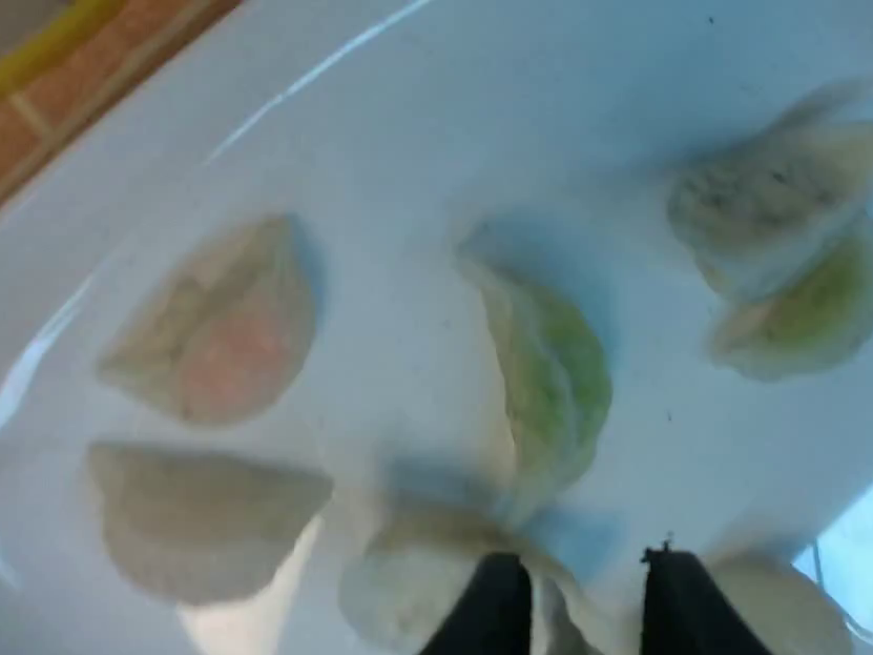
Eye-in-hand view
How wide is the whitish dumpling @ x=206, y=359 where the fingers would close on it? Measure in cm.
around 4.0 centimetres
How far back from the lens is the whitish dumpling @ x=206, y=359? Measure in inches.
around 7.3 inches
